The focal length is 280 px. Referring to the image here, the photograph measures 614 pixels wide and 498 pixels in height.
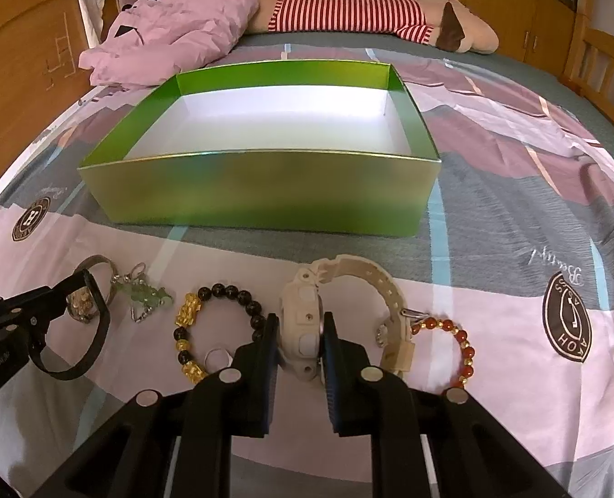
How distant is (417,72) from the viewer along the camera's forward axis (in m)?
0.450

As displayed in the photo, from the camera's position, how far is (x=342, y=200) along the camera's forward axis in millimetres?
180

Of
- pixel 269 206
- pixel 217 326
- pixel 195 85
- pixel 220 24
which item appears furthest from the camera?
pixel 220 24

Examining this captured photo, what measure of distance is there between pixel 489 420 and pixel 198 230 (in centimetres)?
22.3

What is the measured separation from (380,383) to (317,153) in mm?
123

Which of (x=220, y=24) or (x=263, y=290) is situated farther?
(x=220, y=24)

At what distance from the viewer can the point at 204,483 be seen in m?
0.038

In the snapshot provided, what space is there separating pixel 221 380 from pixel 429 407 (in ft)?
0.196

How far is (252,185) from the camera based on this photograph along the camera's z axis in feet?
0.581

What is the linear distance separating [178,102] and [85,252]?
0.739 feet

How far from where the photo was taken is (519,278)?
176 millimetres

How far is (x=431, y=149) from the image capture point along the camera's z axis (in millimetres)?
159

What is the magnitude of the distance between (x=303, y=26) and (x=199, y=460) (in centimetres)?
104.8

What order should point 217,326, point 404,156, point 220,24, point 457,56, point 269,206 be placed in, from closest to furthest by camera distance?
1. point 404,156
2. point 217,326
3. point 269,206
4. point 220,24
5. point 457,56

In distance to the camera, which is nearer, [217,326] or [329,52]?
[217,326]

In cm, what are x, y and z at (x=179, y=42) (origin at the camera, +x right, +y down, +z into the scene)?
(-29.3, -48.0, 47.0)

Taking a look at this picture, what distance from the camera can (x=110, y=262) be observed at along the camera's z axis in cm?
19.9

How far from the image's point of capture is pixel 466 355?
0.147 metres

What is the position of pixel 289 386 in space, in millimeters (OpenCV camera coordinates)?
(-10, 78, 145)

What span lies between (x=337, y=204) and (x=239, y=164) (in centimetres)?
6.9

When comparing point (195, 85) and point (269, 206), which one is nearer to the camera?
point (269, 206)

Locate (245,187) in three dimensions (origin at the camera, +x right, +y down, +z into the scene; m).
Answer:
(-0.040, -0.041, 0.178)

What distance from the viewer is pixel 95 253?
0.677 feet
